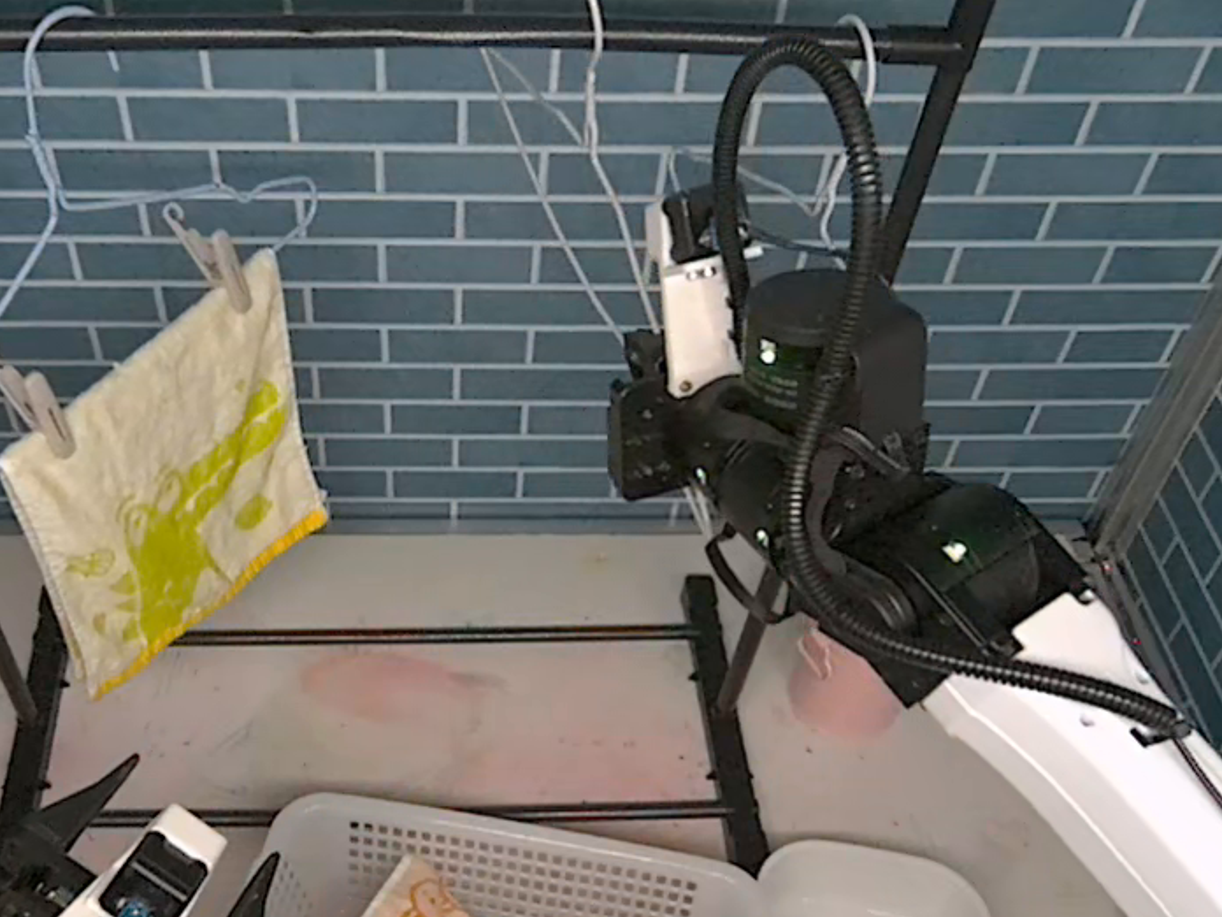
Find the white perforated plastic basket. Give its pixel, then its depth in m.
(636, 907), 0.919 m
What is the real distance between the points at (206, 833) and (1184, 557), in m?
1.000
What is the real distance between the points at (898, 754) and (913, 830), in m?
0.077
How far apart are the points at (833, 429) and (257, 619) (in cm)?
73.1
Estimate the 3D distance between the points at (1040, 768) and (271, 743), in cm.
70.2
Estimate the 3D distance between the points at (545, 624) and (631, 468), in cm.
54.6
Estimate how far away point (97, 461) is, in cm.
77.0
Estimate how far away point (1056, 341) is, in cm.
111.8
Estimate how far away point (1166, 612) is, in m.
1.206
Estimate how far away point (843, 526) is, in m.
0.521
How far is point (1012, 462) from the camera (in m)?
1.224
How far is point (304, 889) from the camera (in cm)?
92.5
